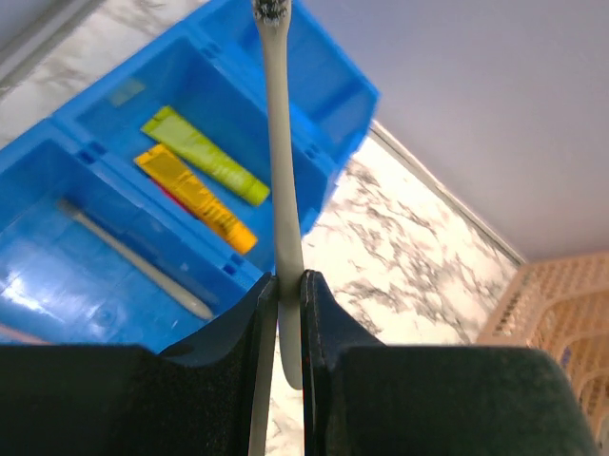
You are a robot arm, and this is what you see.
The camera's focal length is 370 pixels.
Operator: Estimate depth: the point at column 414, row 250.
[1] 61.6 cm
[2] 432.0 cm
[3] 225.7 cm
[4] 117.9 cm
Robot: 1
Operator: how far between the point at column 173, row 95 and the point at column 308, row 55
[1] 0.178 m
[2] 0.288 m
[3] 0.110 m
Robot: 1
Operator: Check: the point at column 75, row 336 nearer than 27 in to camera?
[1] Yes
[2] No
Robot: 1
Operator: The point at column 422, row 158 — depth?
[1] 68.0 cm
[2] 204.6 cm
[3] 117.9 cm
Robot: 1
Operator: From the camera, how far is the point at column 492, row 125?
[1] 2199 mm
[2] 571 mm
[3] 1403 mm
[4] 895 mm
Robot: 2
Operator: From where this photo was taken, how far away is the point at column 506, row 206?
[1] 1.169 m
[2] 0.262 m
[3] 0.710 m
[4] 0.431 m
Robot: 3
